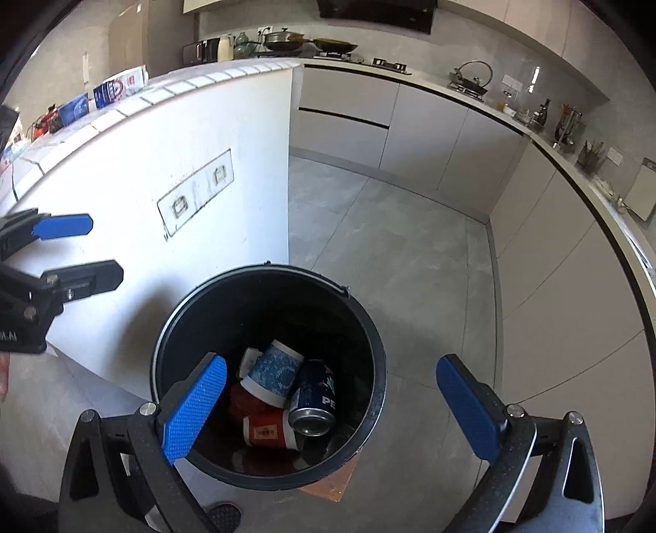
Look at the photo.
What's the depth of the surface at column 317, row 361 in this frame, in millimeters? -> 367 millimeters
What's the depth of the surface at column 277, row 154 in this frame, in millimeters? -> 569 millimeters
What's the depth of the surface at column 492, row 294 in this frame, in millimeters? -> 1178 millimeters
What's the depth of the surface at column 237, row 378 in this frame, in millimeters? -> 392 millimeters
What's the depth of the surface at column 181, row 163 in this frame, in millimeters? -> 304 millimeters
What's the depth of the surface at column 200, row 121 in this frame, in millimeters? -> 284 millimeters
